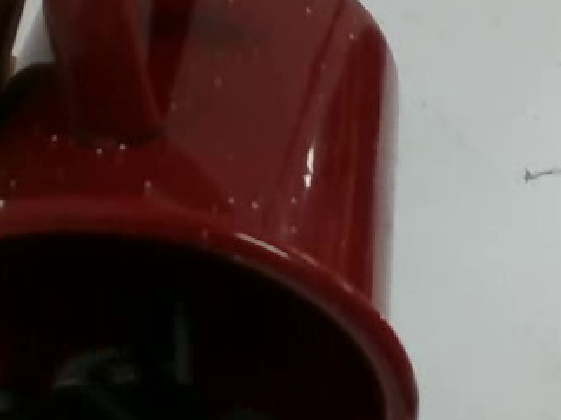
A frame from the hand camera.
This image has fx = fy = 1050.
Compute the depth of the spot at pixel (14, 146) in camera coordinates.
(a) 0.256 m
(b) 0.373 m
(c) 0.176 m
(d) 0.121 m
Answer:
(c) 0.176 m
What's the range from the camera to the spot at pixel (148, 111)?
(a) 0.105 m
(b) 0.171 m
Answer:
(b) 0.171 m
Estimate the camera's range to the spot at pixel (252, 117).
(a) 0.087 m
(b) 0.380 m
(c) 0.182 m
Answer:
(c) 0.182 m
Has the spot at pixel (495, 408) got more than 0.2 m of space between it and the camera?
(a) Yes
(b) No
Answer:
(a) Yes
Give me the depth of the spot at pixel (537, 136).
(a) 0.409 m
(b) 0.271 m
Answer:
(a) 0.409 m
